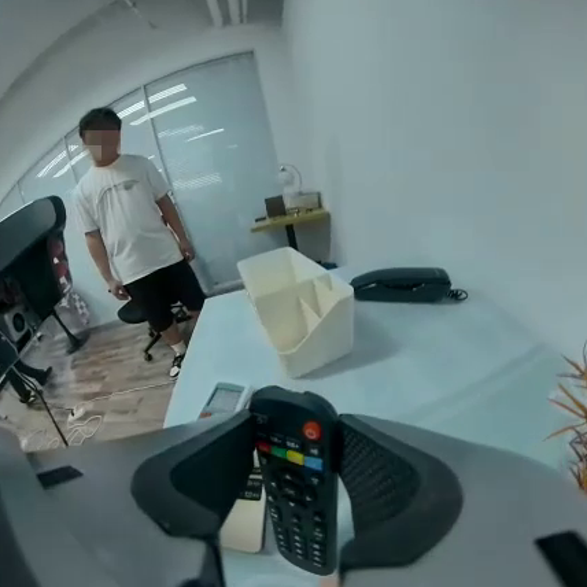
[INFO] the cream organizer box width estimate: 13.7 centimeters
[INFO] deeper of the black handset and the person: The person
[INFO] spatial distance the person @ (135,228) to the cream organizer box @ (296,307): 107.0 centimeters
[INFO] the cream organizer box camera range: 30.9 centimeters
